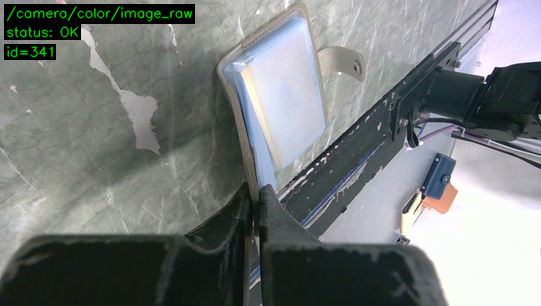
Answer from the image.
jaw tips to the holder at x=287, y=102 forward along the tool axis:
2.8 inches
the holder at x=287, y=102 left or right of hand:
Right
